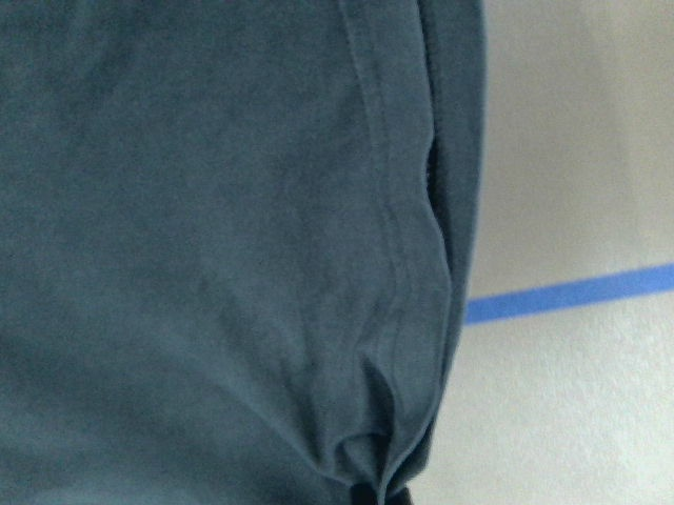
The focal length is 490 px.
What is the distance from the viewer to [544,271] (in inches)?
6.89

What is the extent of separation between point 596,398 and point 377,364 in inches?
3.90

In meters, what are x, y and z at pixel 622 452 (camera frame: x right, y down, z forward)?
(0.112, 0.080, 0.191)

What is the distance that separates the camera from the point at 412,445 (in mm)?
141

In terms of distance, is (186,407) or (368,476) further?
(186,407)

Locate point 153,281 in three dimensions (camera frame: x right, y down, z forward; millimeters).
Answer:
(-65, 11, 171)

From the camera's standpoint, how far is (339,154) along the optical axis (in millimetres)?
157

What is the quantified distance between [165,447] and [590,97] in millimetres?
185

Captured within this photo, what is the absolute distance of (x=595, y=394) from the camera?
0.609 feet

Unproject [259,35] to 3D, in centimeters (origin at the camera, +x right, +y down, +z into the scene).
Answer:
(-2.5, -6.9, 15.6)

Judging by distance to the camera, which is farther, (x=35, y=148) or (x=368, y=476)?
(x=35, y=148)

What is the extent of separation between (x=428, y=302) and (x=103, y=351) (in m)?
0.116

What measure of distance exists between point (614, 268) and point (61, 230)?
0.197 meters

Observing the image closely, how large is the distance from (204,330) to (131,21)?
10.6cm

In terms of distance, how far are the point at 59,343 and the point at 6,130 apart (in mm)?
78

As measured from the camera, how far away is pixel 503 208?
0.556 feet

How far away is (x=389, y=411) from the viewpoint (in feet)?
0.472

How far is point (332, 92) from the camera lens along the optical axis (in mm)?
155

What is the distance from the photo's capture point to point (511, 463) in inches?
7.84

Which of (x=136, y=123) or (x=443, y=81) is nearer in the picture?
(x=443, y=81)

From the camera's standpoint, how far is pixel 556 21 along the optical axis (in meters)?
0.151
